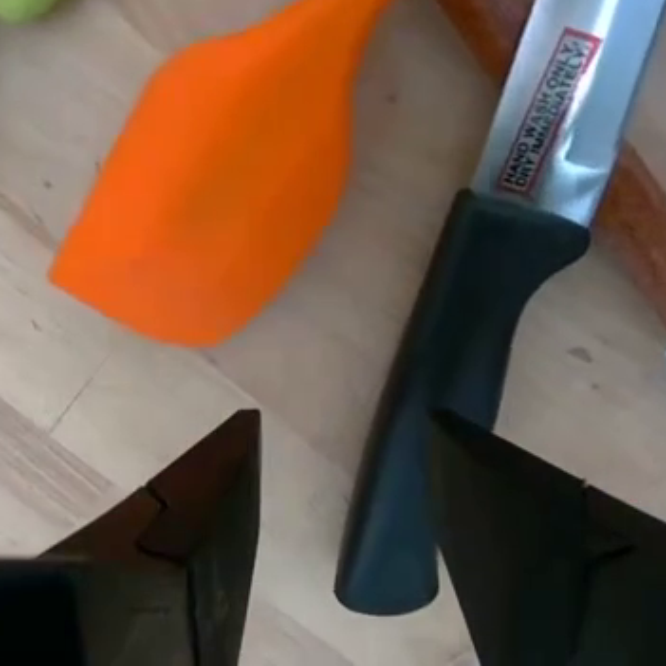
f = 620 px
Prompt: If you crop this photo a little at a time from the top edge, which of the knife at 477,334 or the orange spatula at 222,181 gets cut off first?
Response: the orange spatula

Prompt: If this photo were cropped to just its right half, would most of the knife at 477,334 survive the crop?
Response: yes

Prompt: To avoid crossing, the arm entering from the image's left edge should take which object, the orange spatula at 222,181 or the knife at 477,334?
Response: the orange spatula

Prompt: Which is safer from a crop that removes the top part of the photo, the knife at 477,334 or the orange spatula at 222,181?
Response: the knife

